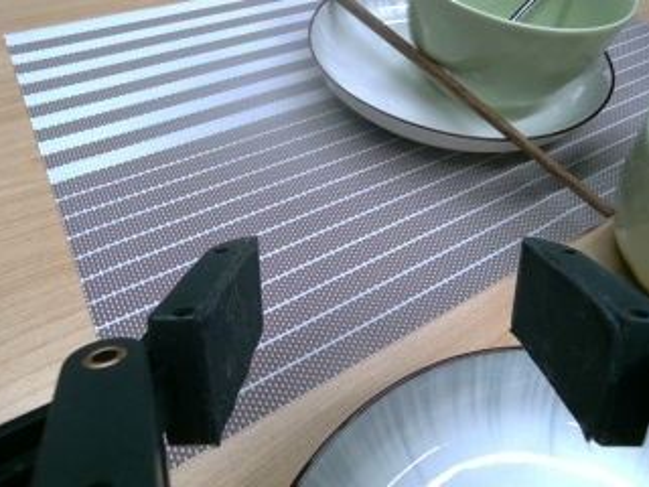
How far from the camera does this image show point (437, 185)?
0.23 meters

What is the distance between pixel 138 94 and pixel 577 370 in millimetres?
271

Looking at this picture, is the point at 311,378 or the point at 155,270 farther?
the point at 155,270

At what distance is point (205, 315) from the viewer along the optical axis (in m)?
0.07

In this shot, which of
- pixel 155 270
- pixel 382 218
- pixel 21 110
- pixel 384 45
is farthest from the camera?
pixel 384 45

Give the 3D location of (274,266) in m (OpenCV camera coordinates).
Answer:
(-0.022, 0.011, 0.200)

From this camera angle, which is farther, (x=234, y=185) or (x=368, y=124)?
(x=368, y=124)

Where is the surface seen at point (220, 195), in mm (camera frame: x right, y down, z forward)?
(-52, -24, 223)

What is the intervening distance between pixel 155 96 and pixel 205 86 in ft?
0.10

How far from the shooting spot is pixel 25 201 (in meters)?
0.22

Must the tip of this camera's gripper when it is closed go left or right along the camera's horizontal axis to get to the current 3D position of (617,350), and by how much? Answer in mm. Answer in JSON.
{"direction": "right", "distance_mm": 30}

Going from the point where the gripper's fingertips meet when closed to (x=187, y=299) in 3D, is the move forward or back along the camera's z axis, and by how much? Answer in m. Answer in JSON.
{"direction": "back", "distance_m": 0.036}

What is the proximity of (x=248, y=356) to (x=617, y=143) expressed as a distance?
27.0 centimetres

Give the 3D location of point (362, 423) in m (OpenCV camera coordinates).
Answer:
(0.011, 0.051, 0.124)

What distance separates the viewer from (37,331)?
177 mm

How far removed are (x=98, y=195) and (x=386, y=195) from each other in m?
0.14

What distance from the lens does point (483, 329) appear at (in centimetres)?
18.4

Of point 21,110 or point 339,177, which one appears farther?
point 21,110

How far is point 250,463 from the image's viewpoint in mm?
152

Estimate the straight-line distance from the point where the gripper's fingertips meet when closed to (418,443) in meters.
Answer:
0.06

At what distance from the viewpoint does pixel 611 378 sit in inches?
2.67

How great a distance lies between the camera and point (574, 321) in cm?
7.7

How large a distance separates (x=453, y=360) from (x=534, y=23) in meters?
0.24

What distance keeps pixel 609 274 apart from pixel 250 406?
0.13m

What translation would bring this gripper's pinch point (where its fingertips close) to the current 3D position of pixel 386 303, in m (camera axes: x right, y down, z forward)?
(0.011, 0.019, 0.079)

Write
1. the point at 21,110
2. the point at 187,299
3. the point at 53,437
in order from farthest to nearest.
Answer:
1. the point at 21,110
2. the point at 187,299
3. the point at 53,437

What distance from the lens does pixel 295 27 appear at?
322 mm
